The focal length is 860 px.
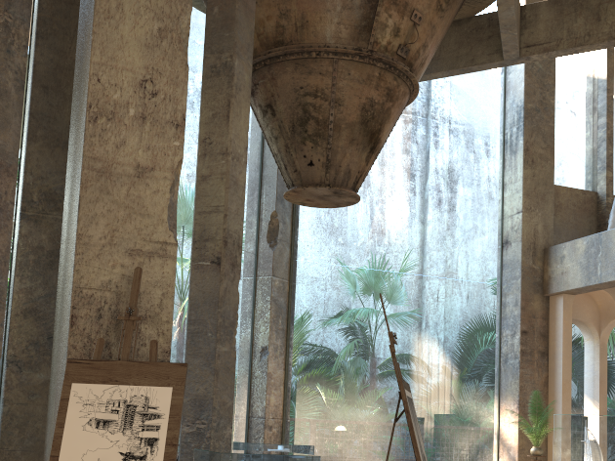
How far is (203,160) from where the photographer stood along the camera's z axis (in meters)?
7.35

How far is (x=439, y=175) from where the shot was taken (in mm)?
56890

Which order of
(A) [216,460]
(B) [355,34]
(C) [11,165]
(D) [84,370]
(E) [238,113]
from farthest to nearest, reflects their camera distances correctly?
(A) [216,460] → (B) [355,34] → (E) [238,113] → (C) [11,165] → (D) [84,370]

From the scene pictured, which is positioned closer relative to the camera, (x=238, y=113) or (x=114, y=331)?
(x=114, y=331)

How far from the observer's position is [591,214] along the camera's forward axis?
1344 cm

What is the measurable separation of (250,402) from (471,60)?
5.18 meters

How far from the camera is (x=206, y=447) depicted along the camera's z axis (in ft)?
22.1

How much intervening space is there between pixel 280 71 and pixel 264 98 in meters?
0.38

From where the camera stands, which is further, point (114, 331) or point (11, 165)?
point (11, 165)

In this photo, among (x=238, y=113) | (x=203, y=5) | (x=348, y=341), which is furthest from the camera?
(x=348, y=341)

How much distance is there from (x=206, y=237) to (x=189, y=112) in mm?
41774

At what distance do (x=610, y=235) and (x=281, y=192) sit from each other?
4468 mm

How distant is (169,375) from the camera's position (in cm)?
476

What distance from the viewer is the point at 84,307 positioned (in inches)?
204

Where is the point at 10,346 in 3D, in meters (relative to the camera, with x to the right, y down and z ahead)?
(-2.99, 1.16, 8.58)

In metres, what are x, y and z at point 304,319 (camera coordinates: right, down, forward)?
(-0.20, 5.16, 49.23)

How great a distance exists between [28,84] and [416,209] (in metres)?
47.2

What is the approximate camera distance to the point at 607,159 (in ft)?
44.3

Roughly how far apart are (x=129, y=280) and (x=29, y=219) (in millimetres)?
3709

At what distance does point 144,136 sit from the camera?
218 inches

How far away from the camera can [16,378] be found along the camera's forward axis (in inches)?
337

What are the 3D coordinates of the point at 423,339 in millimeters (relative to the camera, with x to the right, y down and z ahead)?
(7412, 6974, 54496)

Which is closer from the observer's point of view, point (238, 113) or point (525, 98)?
point (238, 113)
